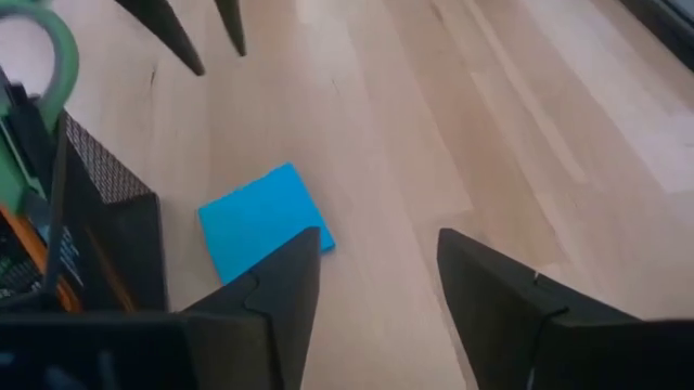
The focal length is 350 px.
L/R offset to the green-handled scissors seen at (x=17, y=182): Left: 0.167 meters.
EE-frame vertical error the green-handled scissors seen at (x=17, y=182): Up: 0.004 meters.
